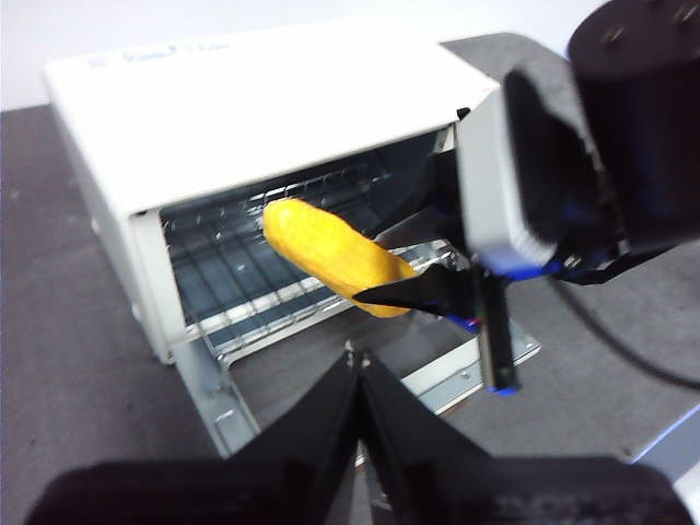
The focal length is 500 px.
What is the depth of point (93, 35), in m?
0.658
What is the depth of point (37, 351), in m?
0.443
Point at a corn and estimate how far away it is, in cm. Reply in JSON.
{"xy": [310, 235], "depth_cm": 29.3}
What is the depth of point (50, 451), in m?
0.388
